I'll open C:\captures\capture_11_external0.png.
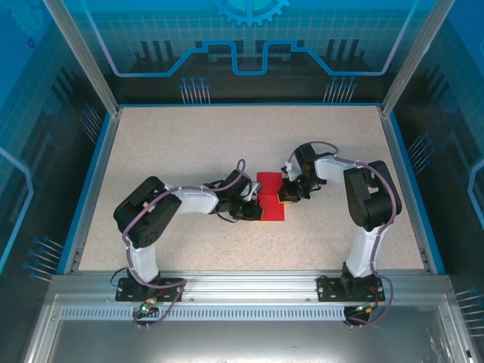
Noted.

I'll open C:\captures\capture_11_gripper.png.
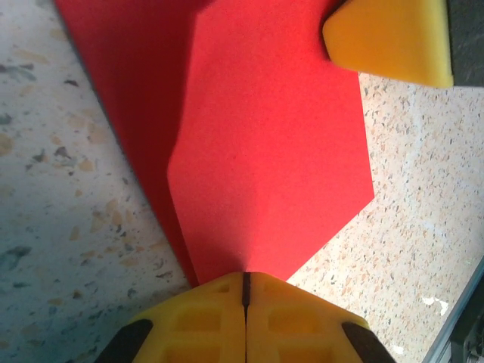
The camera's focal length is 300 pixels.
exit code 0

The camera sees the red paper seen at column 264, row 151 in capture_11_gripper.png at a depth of 90 mm.
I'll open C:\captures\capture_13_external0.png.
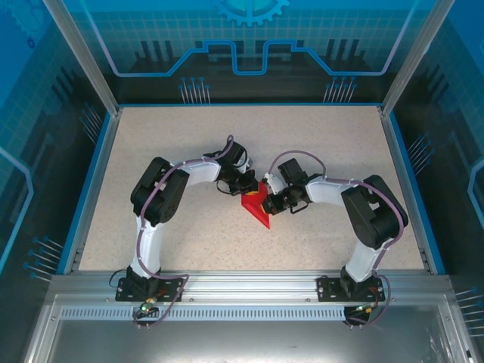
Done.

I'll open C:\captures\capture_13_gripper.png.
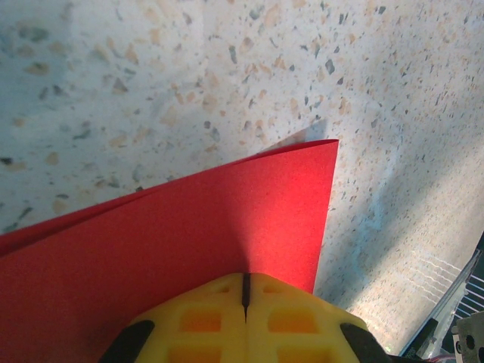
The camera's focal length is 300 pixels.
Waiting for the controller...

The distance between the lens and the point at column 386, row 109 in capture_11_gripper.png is 133 mm.
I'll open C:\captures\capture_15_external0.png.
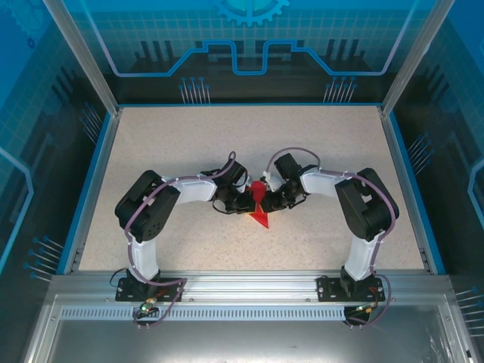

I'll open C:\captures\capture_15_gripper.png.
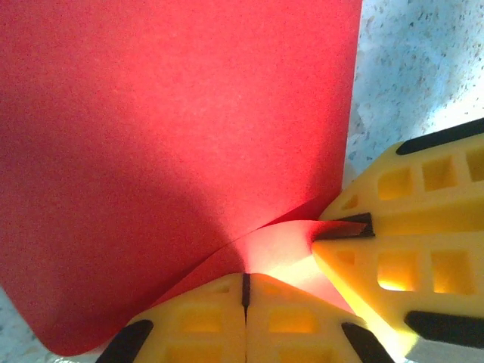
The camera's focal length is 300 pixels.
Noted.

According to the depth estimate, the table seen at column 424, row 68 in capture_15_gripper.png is 116 mm from the camera.
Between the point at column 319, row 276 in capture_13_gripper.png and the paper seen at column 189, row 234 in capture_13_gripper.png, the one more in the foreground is the paper seen at column 189, row 234 in capture_13_gripper.png.
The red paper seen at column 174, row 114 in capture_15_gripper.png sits 63 mm from the camera.
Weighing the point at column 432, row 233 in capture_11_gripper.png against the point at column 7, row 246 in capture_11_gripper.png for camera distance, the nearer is the point at column 7, row 246 in capture_11_gripper.png.
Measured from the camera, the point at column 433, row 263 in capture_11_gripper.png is 202 mm away.
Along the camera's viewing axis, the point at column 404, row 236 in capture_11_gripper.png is 167 mm out.
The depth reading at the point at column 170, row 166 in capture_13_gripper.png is 63 mm.
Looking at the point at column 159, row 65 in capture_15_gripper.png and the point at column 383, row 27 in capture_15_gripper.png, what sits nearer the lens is the point at column 159, row 65 in capture_15_gripper.png.
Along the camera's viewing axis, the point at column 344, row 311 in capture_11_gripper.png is 65 mm out.
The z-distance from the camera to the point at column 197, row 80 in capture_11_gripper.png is 73 mm.
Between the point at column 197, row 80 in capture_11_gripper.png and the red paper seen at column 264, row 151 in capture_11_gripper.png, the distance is 30 mm.
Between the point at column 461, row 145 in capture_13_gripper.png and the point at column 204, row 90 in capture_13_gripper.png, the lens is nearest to the point at column 204, row 90 in capture_13_gripper.png.
